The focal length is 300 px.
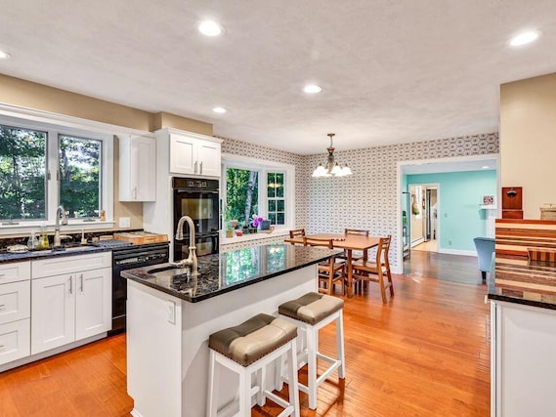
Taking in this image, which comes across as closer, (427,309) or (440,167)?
(427,309)

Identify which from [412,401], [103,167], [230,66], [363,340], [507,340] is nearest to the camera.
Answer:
[507,340]

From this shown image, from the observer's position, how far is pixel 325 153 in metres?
6.70

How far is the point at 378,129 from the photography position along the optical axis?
460 centimetres

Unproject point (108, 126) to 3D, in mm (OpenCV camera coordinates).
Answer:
(-1878, -912, 3292)

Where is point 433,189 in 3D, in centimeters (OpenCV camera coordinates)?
(558, -67, 1088)

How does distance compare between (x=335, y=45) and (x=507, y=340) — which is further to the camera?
(x=335, y=45)

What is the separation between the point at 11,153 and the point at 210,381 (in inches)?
117

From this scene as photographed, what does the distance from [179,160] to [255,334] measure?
260cm

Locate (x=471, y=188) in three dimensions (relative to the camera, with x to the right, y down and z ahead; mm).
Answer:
(5198, -527, 8161)

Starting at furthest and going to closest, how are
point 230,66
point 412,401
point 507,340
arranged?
point 230,66 → point 412,401 → point 507,340

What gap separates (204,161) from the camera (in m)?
3.96

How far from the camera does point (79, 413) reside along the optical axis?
1.96 meters

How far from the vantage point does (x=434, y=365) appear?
257cm

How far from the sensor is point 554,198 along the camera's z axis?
2613 mm

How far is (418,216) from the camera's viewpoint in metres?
10.4

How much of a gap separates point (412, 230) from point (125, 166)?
8.79 meters

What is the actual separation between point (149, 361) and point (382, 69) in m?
2.81

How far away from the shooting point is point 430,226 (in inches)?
430

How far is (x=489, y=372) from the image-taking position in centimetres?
245

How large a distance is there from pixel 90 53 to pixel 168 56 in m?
0.58

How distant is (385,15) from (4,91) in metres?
3.23

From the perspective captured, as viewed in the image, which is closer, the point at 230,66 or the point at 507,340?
the point at 507,340
